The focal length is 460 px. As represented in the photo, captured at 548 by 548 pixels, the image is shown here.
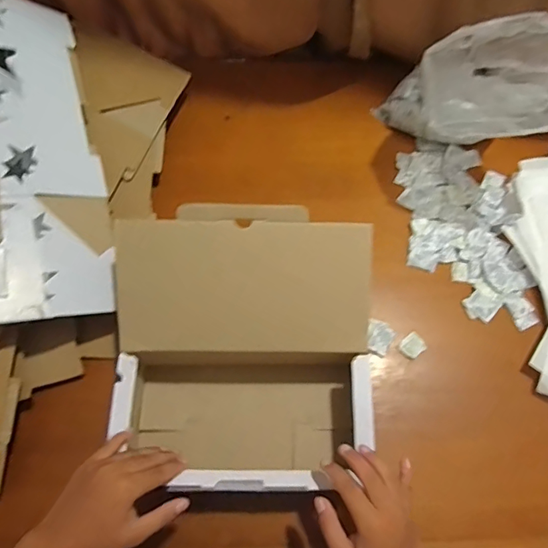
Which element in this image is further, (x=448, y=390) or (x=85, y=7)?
(x=85, y=7)

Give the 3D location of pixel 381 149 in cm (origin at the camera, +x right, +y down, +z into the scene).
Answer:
(17.3, -19.5, 73.6)

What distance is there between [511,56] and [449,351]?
37.2cm

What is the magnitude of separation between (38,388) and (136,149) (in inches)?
13.68

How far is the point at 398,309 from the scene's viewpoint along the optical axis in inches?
25.00

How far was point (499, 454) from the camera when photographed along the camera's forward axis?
558 millimetres

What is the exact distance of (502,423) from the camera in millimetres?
569

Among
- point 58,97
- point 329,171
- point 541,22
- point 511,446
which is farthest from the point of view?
point 329,171

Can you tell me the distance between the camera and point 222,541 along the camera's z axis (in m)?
0.528

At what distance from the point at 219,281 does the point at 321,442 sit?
238mm

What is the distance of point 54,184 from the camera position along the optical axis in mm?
576

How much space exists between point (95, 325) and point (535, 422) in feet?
1.914

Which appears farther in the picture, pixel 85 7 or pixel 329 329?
pixel 85 7

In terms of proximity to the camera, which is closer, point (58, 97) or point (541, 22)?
point (541, 22)

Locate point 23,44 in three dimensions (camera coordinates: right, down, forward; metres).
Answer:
(-0.307, -0.281, 0.616)

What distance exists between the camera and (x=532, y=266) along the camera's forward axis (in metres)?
0.631

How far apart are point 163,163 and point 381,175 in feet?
1.076

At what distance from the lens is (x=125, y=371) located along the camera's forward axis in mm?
517

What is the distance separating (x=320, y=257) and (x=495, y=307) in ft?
0.953

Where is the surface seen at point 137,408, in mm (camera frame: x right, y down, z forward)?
(-171, 172, 587)

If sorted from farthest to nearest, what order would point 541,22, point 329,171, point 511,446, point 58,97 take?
point 329,171
point 58,97
point 511,446
point 541,22

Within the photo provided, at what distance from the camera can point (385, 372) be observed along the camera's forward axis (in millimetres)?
598

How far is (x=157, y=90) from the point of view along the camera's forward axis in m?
0.716
